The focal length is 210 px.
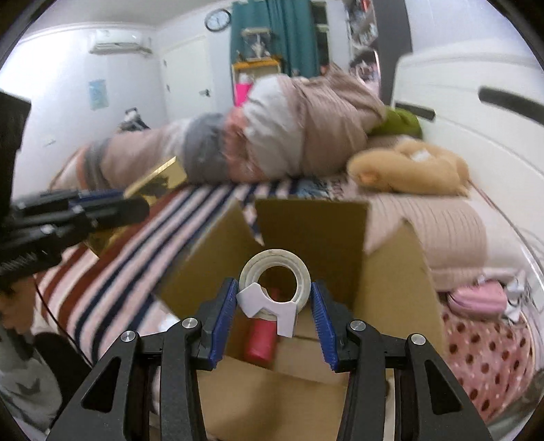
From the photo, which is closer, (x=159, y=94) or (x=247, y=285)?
(x=247, y=285)

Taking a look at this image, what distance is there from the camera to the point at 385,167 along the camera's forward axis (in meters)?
0.40

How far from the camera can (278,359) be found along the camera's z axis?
0.23 meters

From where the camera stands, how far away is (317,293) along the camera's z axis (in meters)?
0.10

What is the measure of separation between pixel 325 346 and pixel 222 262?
0.480 ft

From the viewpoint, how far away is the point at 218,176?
0.69 metres

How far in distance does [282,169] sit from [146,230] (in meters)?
0.45

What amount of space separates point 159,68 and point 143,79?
442 millimetres

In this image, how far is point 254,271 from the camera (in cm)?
11.9

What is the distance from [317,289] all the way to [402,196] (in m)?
0.39

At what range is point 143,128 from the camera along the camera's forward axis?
209.6cm

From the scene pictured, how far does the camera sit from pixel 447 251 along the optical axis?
24.5 cm

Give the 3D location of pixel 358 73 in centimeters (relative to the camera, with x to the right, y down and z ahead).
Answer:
(85.0, -146.5, 159.7)

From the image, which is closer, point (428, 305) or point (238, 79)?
point (428, 305)

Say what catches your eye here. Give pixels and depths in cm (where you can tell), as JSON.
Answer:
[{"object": "open cardboard box", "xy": [305, 230], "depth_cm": 23.8}, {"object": "wall clock", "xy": [217, 20]}, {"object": "white tape dispenser", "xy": [274, 288], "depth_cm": 31.5}]

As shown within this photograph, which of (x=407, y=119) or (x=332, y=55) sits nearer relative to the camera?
(x=407, y=119)

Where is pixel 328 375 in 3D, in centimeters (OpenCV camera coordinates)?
(7.1, 19.0, 20.3)

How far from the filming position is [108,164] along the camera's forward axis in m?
0.65
